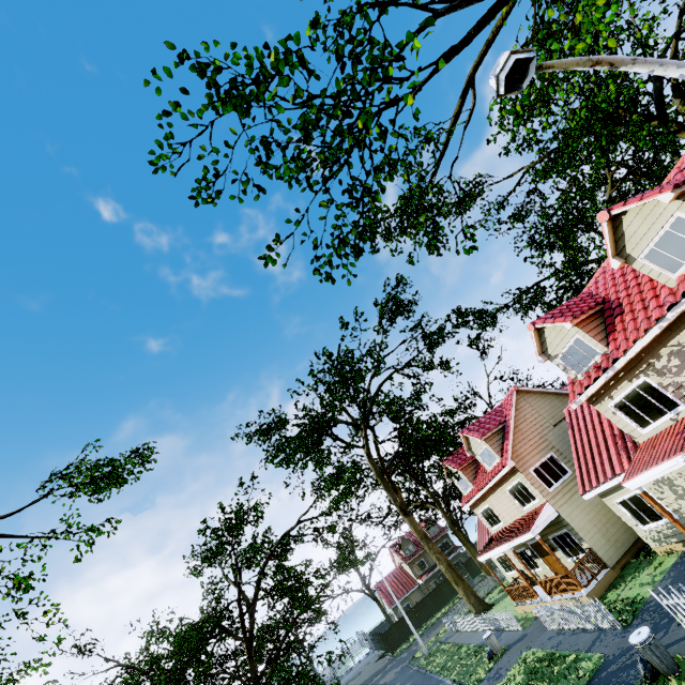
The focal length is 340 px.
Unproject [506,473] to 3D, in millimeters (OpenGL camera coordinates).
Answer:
(9639, -7692, -20094)

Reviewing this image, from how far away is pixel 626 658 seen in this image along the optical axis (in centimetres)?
1086

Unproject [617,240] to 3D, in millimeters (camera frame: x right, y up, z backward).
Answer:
(8604, 3204, -10734)

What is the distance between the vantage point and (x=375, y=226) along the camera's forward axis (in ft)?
51.5

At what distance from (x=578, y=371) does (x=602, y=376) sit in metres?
1.31

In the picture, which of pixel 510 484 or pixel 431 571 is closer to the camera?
pixel 510 484

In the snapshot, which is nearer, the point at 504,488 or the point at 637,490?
the point at 637,490

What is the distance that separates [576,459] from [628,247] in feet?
38.0

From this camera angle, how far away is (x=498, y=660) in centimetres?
1772

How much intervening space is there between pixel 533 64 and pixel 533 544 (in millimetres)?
24636

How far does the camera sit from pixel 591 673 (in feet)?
37.8

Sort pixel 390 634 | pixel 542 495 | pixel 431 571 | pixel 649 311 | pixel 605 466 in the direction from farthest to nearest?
pixel 431 571 > pixel 390 634 > pixel 542 495 > pixel 605 466 > pixel 649 311

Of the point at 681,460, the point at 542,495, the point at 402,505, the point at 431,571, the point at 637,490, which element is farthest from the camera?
the point at 431,571

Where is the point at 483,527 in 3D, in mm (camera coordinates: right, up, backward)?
(11474, -15052, -27922)

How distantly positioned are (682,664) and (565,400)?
591 inches

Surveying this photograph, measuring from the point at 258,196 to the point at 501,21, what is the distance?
1001 centimetres

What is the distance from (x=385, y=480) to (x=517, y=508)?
15.4m

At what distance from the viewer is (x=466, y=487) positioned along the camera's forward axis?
2483cm

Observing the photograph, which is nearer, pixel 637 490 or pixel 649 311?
pixel 649 311

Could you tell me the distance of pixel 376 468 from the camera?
3491cm

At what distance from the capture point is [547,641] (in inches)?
616

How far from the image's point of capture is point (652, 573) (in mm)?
14047

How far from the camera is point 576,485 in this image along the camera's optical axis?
18656 millimetres
